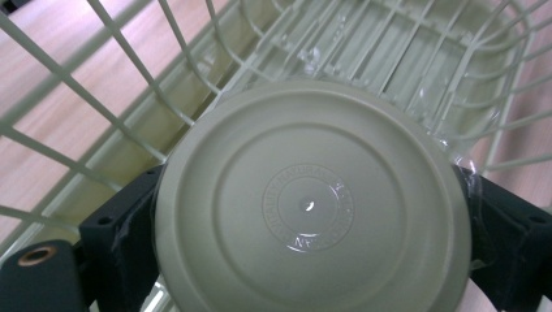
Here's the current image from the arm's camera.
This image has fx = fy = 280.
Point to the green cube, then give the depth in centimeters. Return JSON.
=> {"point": null, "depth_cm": null}
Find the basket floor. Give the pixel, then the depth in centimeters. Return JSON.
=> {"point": [392, 53], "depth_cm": 23}
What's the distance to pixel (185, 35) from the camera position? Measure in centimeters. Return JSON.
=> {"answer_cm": 24}
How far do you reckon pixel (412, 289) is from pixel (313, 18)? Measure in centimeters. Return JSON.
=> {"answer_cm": 22}
